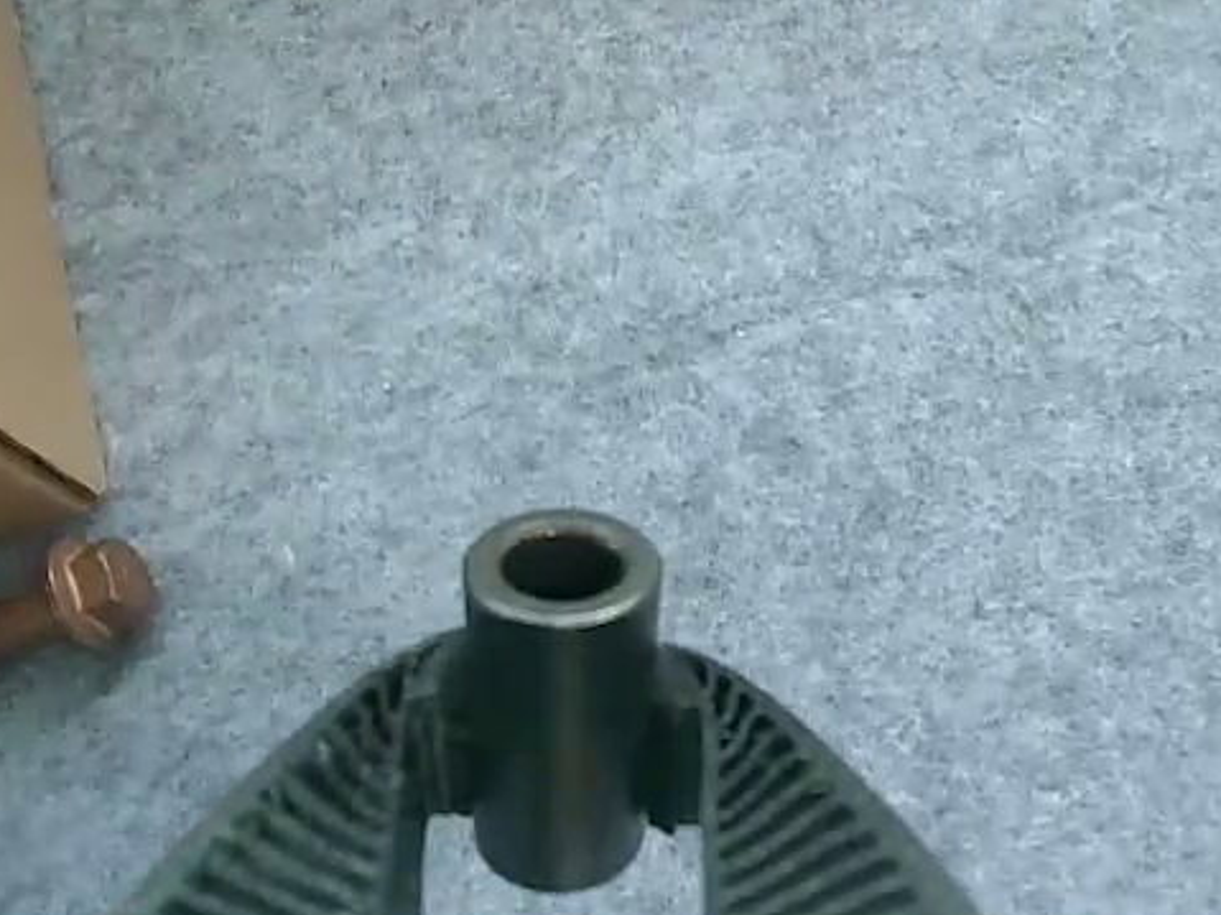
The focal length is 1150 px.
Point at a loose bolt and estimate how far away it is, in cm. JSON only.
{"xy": [87, 592], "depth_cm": 18.9}
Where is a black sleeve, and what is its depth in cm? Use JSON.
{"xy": [556, 722], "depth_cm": 10.9}
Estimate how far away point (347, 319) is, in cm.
21.9
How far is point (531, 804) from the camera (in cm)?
11.5
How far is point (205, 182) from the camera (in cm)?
23.4
